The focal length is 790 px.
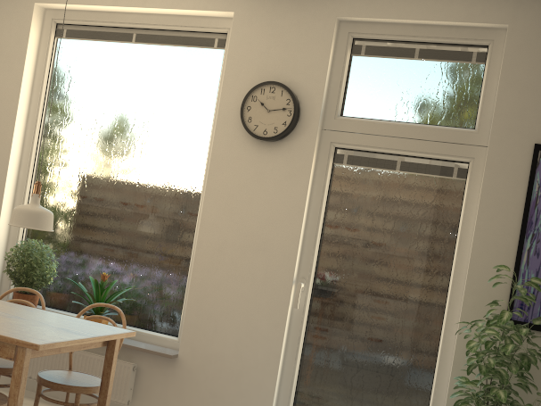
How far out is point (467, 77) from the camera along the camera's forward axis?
15.5 ft

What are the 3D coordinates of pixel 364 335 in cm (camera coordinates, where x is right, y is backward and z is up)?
(56, -478, -79)

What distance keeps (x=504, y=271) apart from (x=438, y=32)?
1.44 meters

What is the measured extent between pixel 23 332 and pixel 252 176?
1908mm

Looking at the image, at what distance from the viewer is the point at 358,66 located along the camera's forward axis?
4.93 meters

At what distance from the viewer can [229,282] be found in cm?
495

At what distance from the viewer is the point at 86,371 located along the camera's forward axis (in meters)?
5.10

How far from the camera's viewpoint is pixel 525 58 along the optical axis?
14.8 ft

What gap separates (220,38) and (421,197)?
1709 mm

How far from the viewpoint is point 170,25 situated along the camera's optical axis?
5.39 m

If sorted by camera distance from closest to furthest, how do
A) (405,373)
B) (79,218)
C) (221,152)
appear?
1. (405,373)
2. (221,152)
3. (79,218)

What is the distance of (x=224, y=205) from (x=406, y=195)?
1.12 metres

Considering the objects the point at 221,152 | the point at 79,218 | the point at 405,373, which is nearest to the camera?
the point at 405,373

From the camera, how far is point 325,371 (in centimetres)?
483

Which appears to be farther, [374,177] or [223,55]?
[223,55]

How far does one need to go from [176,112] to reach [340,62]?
1.17 metres

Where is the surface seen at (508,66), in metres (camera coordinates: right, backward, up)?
(1.31, -4.55, 0.75)

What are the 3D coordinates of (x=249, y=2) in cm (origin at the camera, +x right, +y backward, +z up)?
(-14, -507, 127)

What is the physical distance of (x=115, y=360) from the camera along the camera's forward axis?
4.15 meters

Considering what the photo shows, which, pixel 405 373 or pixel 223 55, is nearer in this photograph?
pixel 405 373

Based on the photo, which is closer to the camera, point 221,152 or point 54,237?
point 221,152

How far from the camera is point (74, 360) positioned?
5.13 m

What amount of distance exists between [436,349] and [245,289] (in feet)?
3.88
